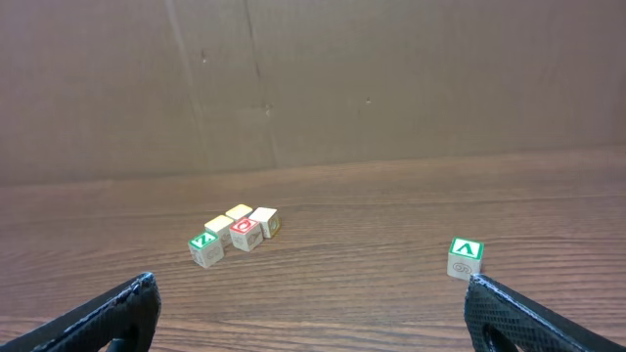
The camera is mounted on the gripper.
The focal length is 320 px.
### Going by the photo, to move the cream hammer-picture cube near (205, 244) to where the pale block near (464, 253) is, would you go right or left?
right

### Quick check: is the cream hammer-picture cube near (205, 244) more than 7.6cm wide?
no

